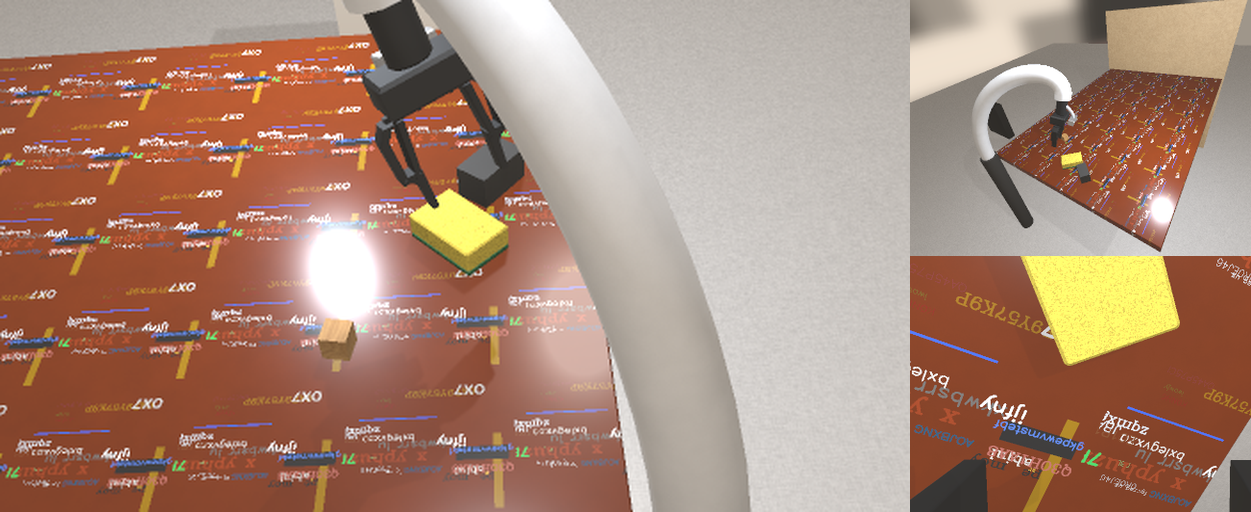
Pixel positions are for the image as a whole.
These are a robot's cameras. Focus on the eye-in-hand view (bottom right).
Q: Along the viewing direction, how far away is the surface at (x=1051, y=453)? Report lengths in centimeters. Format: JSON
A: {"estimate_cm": 27.3}
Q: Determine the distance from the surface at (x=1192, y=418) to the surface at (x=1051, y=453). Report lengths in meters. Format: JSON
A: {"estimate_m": 0.096}
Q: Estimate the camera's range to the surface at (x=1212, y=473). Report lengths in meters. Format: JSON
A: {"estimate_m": 0.291}
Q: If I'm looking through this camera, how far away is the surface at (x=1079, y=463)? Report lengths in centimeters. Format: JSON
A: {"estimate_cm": 27.8}
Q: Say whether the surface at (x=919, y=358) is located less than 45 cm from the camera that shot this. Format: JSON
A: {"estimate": true}
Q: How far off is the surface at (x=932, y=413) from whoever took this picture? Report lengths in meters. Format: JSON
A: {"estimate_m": 0.253}
